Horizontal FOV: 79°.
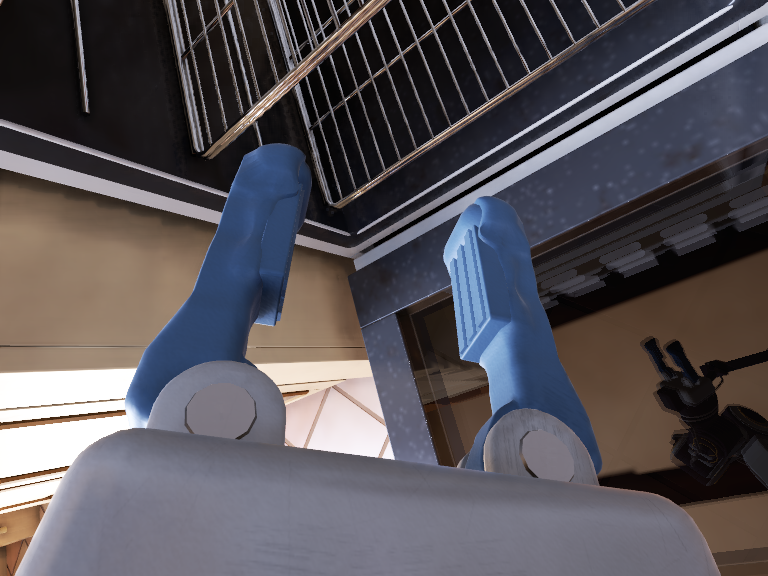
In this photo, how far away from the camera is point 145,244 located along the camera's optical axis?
465 mm

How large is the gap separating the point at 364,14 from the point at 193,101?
0.21 meters

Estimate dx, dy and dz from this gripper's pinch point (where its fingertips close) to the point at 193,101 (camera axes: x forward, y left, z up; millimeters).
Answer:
(323, 182, 158)

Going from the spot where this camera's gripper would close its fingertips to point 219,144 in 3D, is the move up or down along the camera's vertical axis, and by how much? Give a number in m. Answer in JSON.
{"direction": "up", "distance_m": 0.105}

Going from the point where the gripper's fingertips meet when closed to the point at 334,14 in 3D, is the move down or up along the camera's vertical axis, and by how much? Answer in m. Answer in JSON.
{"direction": "up", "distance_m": 0.178}

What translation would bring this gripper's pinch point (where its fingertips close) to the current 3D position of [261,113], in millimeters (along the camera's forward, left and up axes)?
(264, 101, 125)

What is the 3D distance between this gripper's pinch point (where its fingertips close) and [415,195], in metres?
0.46

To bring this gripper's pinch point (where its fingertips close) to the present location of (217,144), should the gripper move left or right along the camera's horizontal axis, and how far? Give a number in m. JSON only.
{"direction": "left", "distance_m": 0.145}

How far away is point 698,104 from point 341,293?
0.48m

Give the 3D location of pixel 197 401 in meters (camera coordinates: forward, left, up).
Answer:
(0.063, 0.025, -0.016)

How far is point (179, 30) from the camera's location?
473mm

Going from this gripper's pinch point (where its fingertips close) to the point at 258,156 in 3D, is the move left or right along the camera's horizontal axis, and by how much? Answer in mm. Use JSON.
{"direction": "left", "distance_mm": 27}

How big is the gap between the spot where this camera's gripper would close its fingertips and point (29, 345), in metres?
0.35

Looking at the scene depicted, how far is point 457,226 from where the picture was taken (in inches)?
4.71

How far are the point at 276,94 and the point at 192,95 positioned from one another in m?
0.13

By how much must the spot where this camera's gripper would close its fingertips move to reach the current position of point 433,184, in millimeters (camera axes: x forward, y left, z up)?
(437, -60, 104)

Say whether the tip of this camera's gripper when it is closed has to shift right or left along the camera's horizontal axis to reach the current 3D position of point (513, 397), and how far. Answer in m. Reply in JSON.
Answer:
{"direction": "right", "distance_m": 0.024}

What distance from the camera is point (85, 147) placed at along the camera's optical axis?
351 millimetres

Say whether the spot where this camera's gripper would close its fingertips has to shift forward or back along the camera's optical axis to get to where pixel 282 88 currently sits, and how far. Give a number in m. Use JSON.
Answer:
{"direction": "forward", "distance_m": 0.246}
